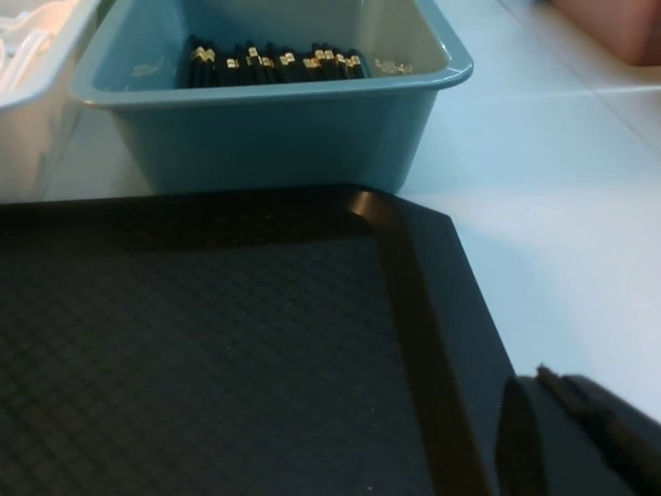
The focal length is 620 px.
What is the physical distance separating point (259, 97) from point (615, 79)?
0.39m

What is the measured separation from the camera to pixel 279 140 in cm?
38.1

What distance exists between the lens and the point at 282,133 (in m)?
0.38

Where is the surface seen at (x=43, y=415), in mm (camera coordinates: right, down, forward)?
(-130, 76, 281)

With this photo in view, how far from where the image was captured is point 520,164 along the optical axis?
1.538ft

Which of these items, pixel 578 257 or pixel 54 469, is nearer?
pixel 54 469

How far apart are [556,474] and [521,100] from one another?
52.0 centimetres

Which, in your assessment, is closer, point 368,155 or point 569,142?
point 368,155

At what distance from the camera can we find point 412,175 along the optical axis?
0.46 meters

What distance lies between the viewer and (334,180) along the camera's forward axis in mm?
418

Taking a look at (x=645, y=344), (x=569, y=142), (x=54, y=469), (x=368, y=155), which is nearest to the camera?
(x=54, y=469)

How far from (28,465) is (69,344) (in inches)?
2.81

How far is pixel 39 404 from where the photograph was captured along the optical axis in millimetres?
286

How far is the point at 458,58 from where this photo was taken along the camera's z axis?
1.200 feet

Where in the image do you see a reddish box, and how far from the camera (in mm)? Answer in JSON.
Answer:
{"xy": [637, 30], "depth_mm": 578}

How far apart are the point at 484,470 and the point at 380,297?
0.12 metres

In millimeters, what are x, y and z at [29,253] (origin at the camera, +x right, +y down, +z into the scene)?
(-182, 3, 377)

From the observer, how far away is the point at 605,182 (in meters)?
0.45
